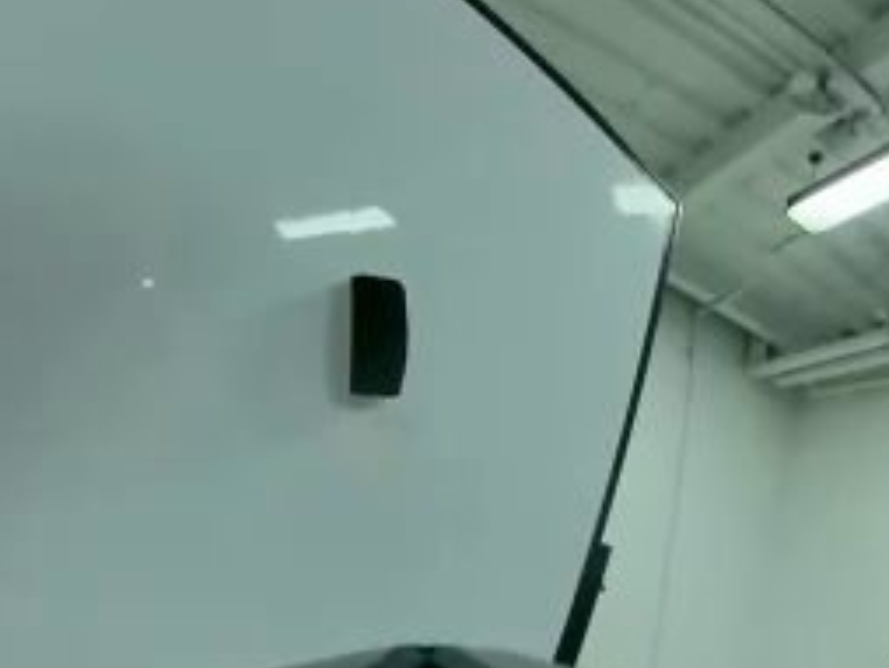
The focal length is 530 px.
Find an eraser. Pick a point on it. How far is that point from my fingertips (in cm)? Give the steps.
Where the fingertips would meet: pixel (469, 644), depth ≈ 11.0 cm
Eraser: pixel (376, 337), depth ≈ 45.4 cm
Ahead = object depth - fingertip depth = 45.4 - 11.0 = 34.4 cm
Right of the fingertips ≈ -5.7 cm
Down from the fingertips ≈ -10.9 cm
Distance = sqrt(ahead^2 + right^2 + down^2) = sqrt(34.4^2 + (-5.7)^2 + (-10.9)^2) = 36.5 cm
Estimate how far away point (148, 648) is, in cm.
36.5
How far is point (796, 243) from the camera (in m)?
2.192
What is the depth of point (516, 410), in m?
0.577
